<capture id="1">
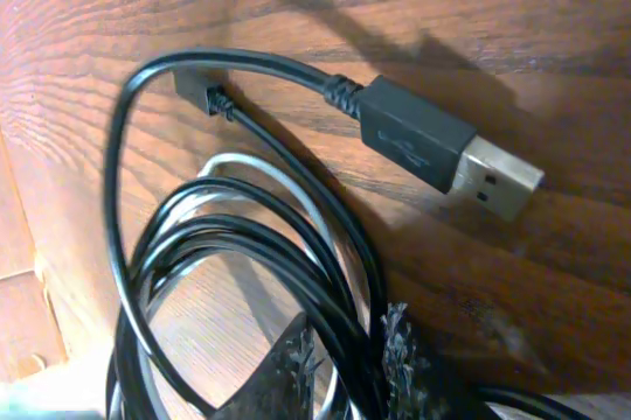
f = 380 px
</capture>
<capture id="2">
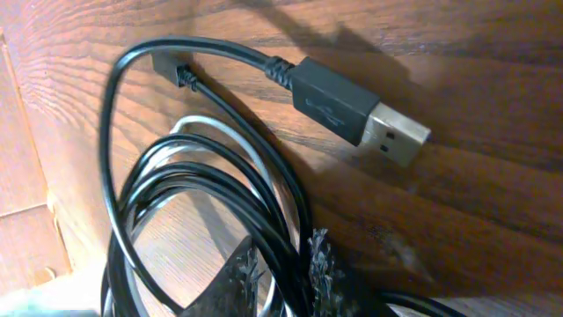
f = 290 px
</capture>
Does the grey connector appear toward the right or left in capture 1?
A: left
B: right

B

